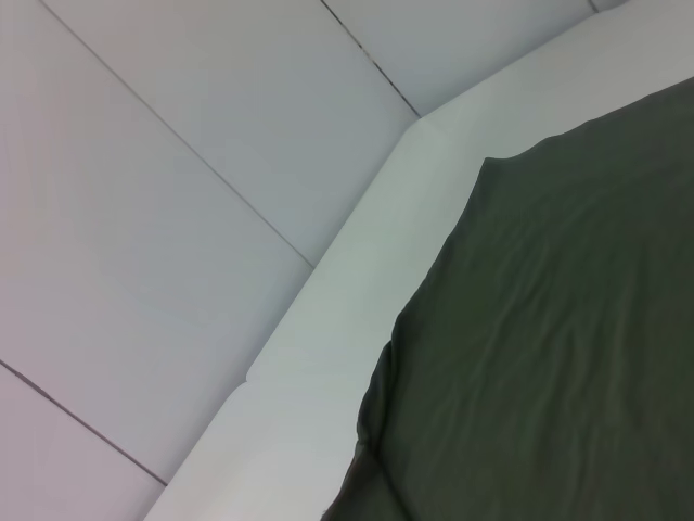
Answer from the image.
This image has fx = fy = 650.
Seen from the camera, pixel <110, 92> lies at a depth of 89 centimetres.
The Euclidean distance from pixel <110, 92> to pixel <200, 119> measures 13 centimetres.
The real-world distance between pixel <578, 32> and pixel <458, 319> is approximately 55 centimetres.
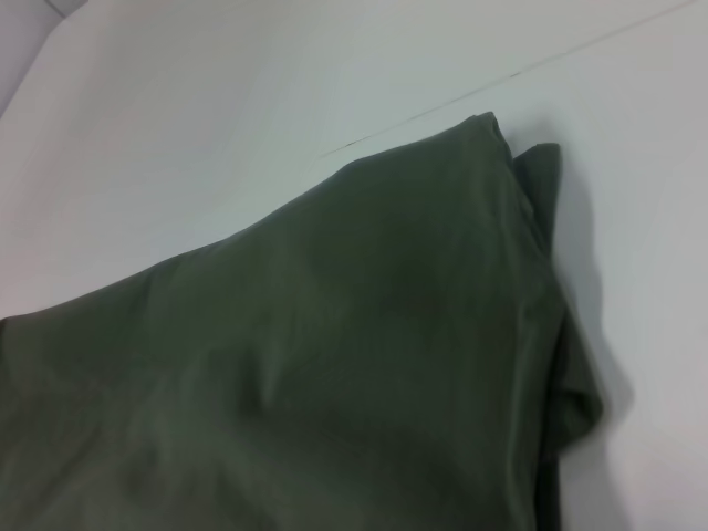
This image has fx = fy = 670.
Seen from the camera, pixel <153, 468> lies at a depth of 36 centimetres.
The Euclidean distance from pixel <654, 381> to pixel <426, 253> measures 10 centimetres.
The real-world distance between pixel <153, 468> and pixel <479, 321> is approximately 20 centimetres.
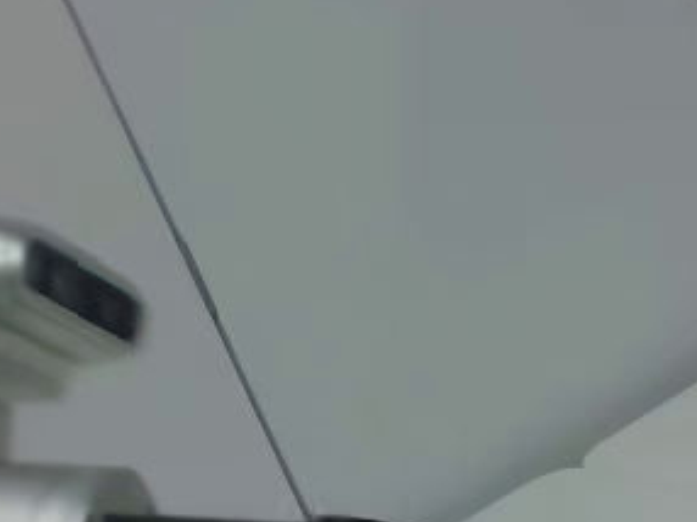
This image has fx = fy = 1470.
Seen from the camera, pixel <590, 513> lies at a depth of 81 centimetres.
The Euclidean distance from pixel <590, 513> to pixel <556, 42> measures 30 centimetres.
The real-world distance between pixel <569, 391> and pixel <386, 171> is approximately 19 centimetres.
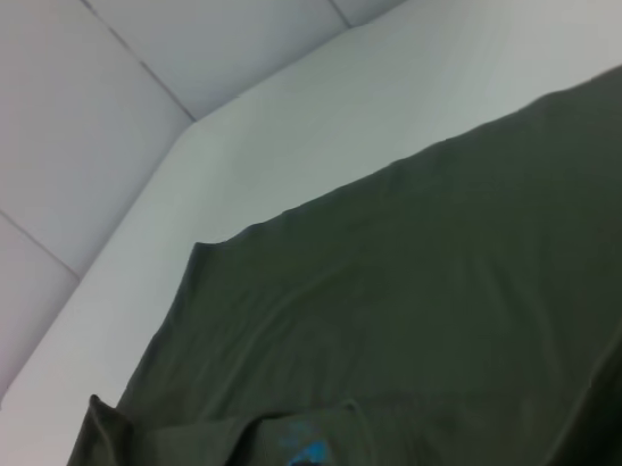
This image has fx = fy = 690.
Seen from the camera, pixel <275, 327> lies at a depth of 56 centimetres.
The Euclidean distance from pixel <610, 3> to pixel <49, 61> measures 82 centimetres.
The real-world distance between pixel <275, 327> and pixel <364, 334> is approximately 10 centimetres.
